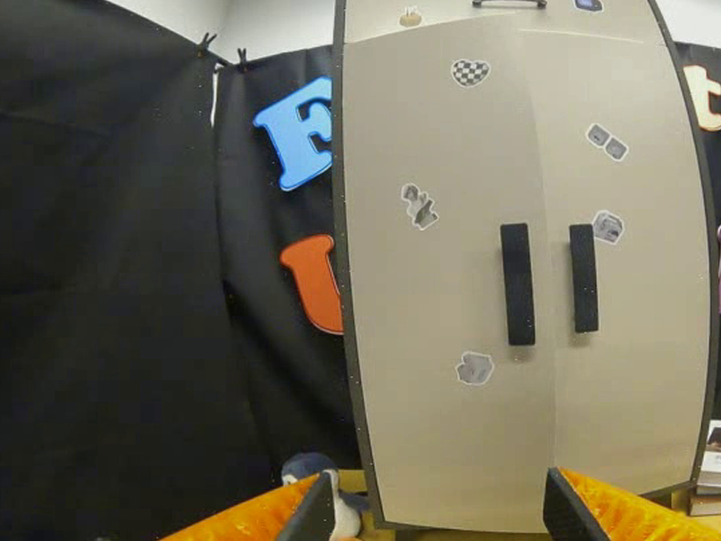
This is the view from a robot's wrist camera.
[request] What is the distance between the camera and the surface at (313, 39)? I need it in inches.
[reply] Approximately 60 in.
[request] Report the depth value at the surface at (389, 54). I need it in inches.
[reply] Approximately 20 in.
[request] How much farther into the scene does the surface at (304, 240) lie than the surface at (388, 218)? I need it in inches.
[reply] Approximately 25 in.
